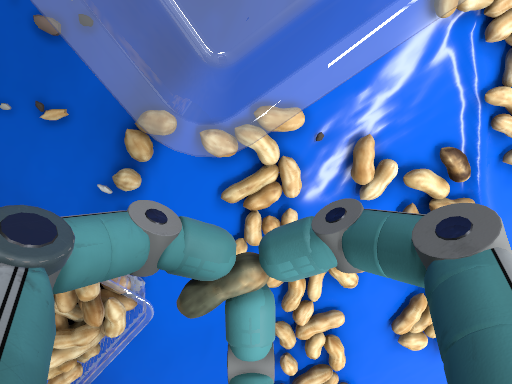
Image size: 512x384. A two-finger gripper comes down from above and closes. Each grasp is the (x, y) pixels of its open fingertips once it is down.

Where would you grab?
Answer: [[105, 161], [153, 191]]

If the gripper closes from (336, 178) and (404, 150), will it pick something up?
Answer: Yes

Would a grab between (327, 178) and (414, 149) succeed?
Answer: Yes

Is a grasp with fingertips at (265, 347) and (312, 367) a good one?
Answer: No

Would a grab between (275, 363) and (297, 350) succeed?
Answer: Yes

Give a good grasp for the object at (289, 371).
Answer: [[278, 368], [297, 347]]

